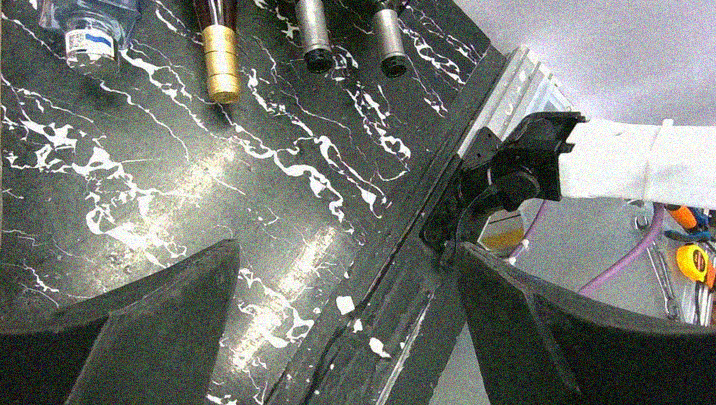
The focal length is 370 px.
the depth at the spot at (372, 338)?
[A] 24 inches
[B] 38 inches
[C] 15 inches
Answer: C
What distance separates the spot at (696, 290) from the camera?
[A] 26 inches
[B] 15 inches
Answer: A
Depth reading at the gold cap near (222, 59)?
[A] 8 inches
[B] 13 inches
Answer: B
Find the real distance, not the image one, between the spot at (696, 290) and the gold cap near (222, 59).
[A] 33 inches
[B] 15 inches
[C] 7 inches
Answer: A
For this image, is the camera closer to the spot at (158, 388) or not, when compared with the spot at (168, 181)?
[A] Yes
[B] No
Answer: A
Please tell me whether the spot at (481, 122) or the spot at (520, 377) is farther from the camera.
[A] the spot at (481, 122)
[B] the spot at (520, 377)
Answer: A
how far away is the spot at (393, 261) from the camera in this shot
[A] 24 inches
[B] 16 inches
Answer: B
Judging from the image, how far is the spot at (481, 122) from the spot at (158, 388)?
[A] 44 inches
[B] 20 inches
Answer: B
